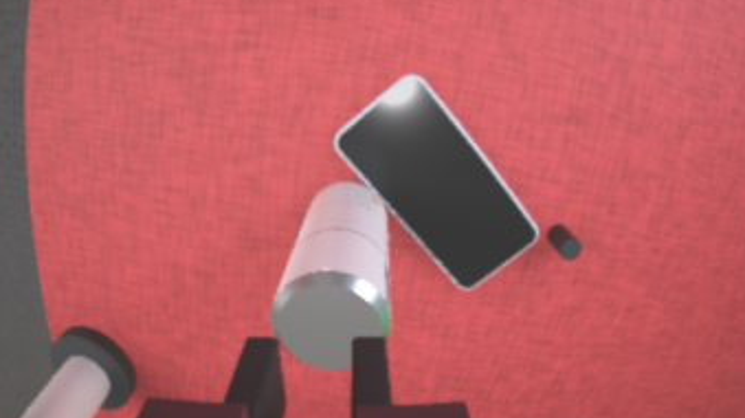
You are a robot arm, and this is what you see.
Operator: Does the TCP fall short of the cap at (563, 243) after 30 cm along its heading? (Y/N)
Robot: N
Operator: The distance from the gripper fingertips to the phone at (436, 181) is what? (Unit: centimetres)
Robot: My estimate: 21.6 cm.
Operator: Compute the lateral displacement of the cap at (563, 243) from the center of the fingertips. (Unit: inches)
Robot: Just about 5.8 in to the right.
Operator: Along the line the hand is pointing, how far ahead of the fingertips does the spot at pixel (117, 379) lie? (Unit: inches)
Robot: About 8.4 in.
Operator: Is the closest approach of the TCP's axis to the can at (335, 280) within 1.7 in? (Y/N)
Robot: Y
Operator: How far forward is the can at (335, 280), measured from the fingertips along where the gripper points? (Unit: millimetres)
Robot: Approximately 85 mm.
